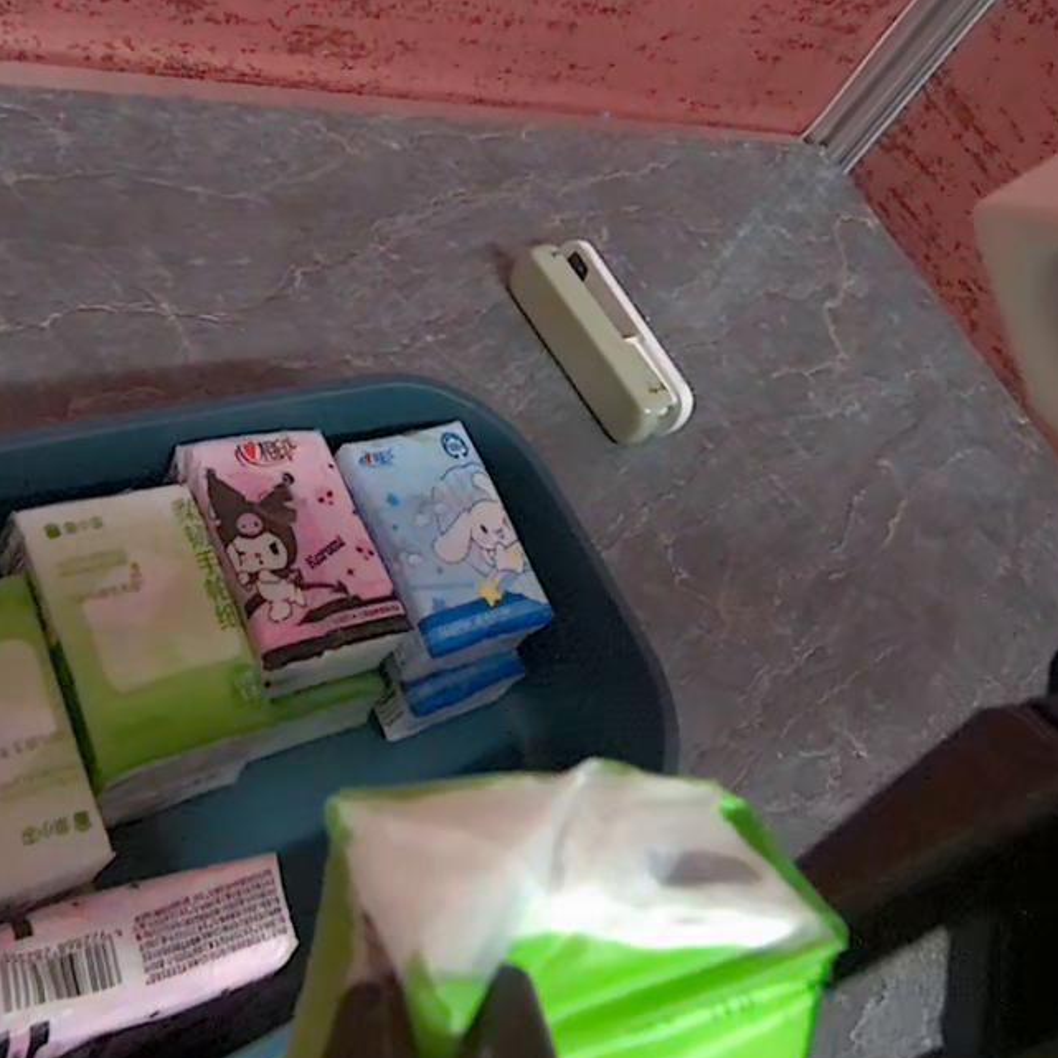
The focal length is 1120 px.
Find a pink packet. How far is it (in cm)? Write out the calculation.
Pixel: (319, 596)
Endpoints: (240, 438), (349, 673)
Span in pixels = sqrt((349 - 240)**2 + (673 - 438)**2) = 259 px
Physical span ~ 7.6 cm
Depth = focal length * physical span / span in pixels = 1120 * 7.6 / 259 = 32.9 cm
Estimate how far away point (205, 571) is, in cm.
31.8
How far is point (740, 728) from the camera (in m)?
0.458
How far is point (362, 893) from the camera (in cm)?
9.8
